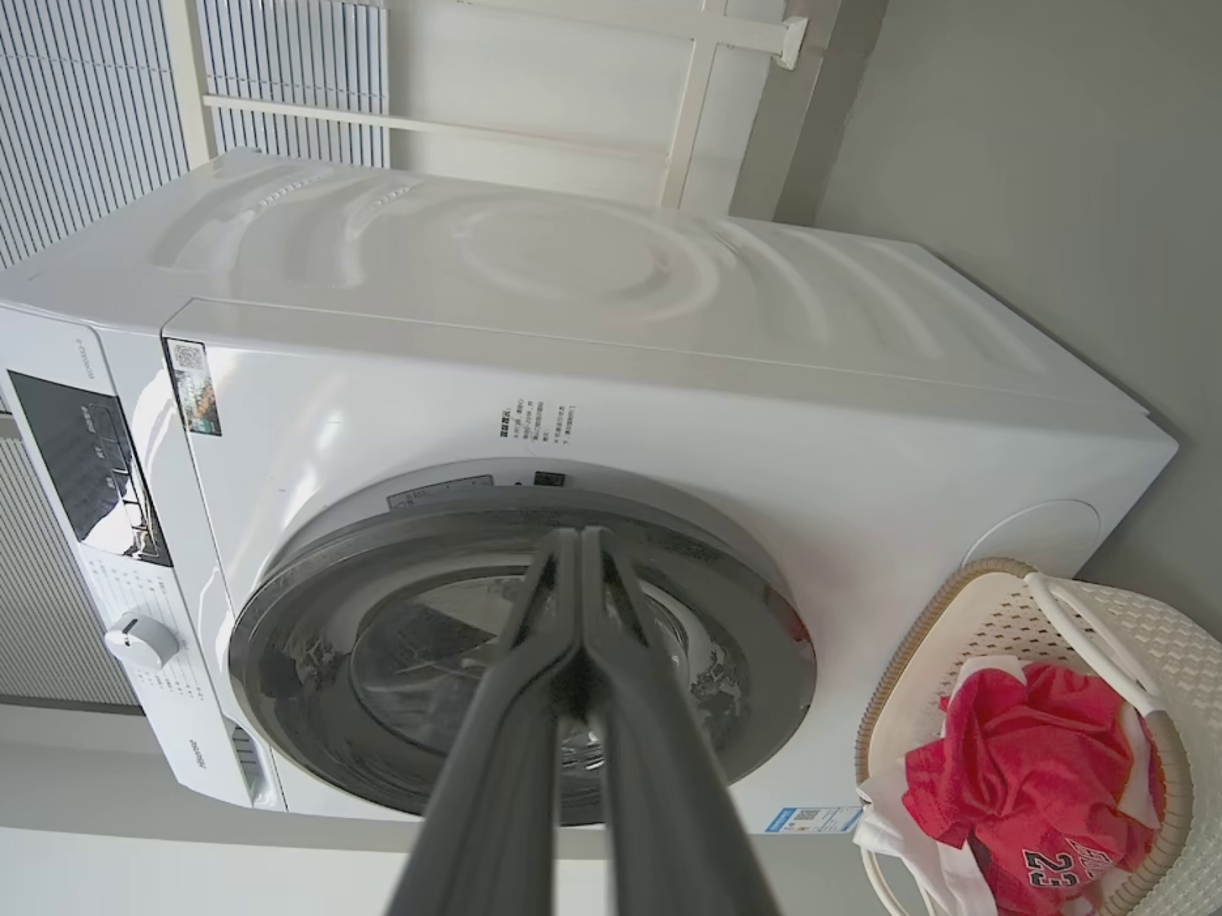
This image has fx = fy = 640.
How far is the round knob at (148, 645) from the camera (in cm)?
48.9
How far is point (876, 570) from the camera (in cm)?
48.9
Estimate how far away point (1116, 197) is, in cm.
50.7
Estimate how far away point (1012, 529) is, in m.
0.466
